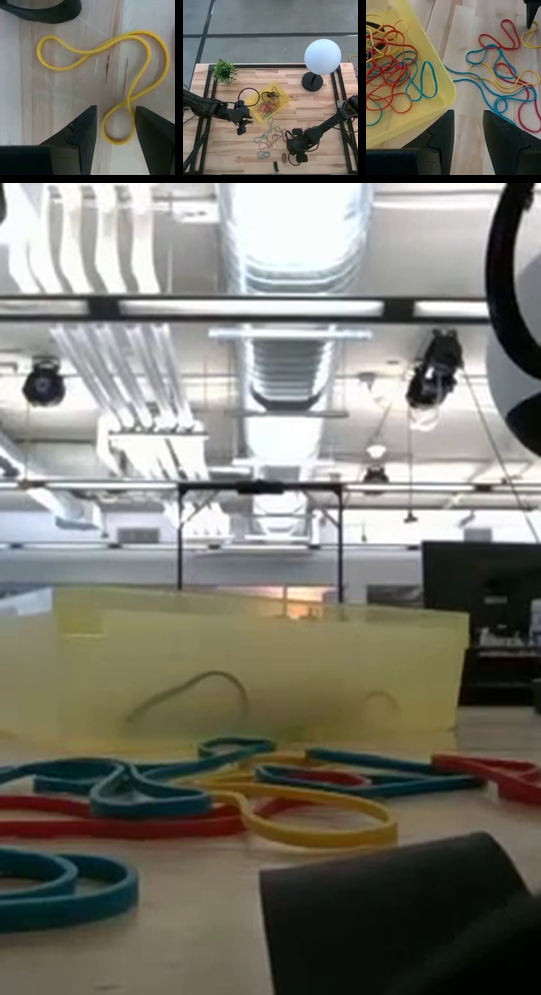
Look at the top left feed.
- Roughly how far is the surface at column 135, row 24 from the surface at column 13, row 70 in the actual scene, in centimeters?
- I get 10.0cm.
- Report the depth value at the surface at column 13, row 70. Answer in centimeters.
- I'd say 13.2cm.
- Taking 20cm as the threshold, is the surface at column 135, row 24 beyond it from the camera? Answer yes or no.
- no
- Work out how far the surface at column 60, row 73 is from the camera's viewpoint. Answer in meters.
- Its depth is about 0.123m.
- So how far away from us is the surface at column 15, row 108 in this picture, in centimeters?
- I'd estimate 13.7cm.
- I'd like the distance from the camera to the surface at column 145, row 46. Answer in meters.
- The camera is 0.106m from the surface at column 145, row 46.
